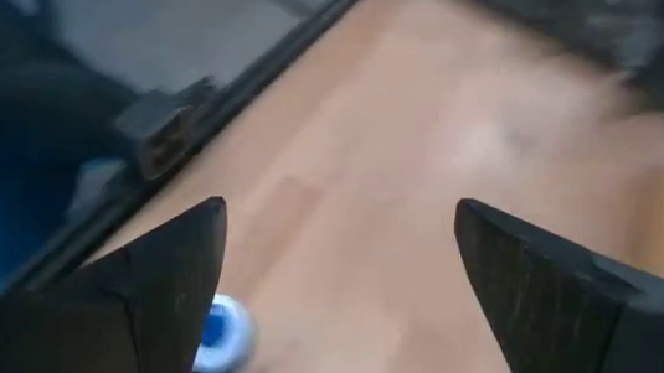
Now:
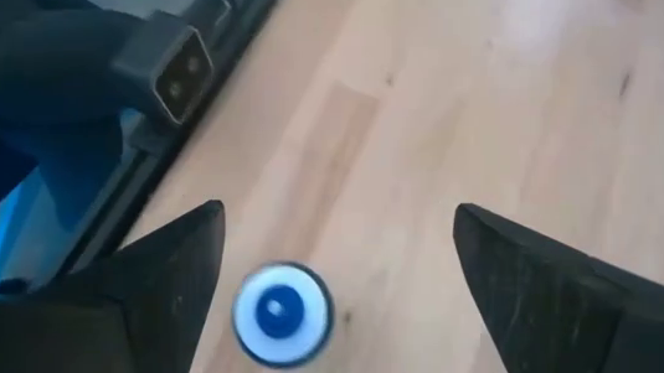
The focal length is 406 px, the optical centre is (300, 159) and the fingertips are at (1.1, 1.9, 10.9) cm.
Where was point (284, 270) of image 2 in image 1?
[227, 298]
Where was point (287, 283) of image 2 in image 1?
[225, 306]
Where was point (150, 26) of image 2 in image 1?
[147, 99]
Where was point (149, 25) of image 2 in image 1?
[150, 98]
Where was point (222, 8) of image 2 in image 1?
[205, 97]
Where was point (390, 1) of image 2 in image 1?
[343, 120]
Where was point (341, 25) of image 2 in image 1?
[300, 130]
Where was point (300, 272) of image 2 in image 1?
[238, 304]
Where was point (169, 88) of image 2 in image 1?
[156, 148]
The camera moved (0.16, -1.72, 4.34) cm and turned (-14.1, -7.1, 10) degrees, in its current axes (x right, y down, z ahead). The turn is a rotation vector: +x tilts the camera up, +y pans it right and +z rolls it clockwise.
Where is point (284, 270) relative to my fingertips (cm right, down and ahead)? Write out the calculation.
Match in image 1: (227, 298)
Lens distortion: small
With the camera's turn undone = (227, 298) rotated by (14.1, 7.1, -10) degrees = (296, 198)
Parallax in y = 198 − 270 = -72 px
Pixels from centre = 198 − 159 = 39 px
Depth = (focal length × move down − pixels from centre × move ahead) / parallax = (406 × (-1.72) − 39 × 4.34) / (-72) = (-698.32 − 169.26) / (-72) = -867.58 / (-72) = 12.0 cm
Right of the camera = (x − centre x) × depth / focal length = (284 − 300) × 12.0 / 406 = -0.5 cm
Down from the camera = (y − centre y) × depth / focal length = (270 − 159) × 12.0 / 406 = 3.3 cm
Offset = (right, down, depth) − fingertips = (-0.5, 3.3, 12.0) − (1.1, 1.9, 10.9) = (-1.6, 1.4, 1.1) cm
Is that point where the fingertips would close? maybe
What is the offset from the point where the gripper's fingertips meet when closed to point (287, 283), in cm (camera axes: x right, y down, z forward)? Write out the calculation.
Match in image 1: (225, 306)
Lens distortion: small
With the camera's turn undone = (225, 306) rotated by (14.1, 7.1, -10) degrees = (295, 205)
Parallax in y = 205 − 283 = -78 px
Pixels from centre = 205 − 159 = 46 px
Depth = (focal length × move down − pixels from centre × move ahead) / parallax = (406 × (-1.72) − 46 × 4.34) / (-78) = (-698.32 − 199.64) / (-78) = -897.96 / (-78) = 11.5 cm
Right of the camera = (x − centre x) × depth / focal length = (287 − 300) × 11.5 / 406 = -0.4 cm
Down from the camera = (y − centre y) × depth / focal length = (283 − 159) × 11.5 / 406 = 3.5 cm
Offset = (right, down, depth) − fingertips = (-0.4, 3.5, 11.5) − (1.1, 1.9, 10.9) = (-1.5, 1.6, 0.6) cm
Is that point where the fingertips would close? maybe
